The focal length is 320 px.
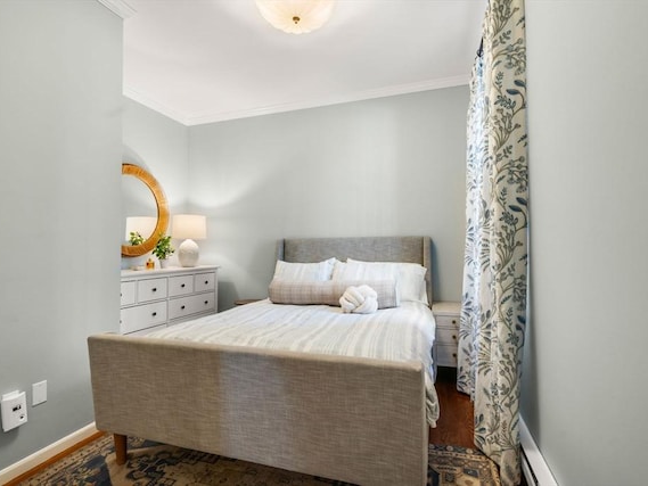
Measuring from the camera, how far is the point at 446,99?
3.05m

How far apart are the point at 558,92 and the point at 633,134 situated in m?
0.50

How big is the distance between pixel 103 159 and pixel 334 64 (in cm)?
193

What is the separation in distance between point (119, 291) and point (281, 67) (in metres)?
2.21

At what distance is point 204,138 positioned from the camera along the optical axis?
155 inches

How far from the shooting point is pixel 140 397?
5.10 feet

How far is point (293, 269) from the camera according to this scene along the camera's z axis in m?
3.16

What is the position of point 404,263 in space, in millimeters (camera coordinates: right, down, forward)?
(753, 190, 2968)

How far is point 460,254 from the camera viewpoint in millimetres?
2992

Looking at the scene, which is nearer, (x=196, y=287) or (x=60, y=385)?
(x=60, y=385)

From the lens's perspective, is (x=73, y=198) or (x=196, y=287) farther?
(x=196, y=287)

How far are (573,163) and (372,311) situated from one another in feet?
5.12

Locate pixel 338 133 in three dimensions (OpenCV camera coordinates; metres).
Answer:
(0.16, -1.15, 3.39)

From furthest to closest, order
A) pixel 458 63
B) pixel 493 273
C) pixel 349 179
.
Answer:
pixel 349 179 > pixel 458 63 > pixel 493 273

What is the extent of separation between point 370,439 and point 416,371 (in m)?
0.32

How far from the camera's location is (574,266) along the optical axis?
3.31 feet

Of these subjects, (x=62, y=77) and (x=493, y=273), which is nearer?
(x=493, y=273)

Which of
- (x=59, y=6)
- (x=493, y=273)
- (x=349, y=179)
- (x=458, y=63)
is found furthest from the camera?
(x=349, y=179)

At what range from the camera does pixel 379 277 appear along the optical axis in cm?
274

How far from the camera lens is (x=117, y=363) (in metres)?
1.58

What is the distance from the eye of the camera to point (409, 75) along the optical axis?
2.97 meters

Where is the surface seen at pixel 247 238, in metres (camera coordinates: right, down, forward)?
(-0.89, -0.05, 3.76)

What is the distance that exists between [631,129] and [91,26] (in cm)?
266
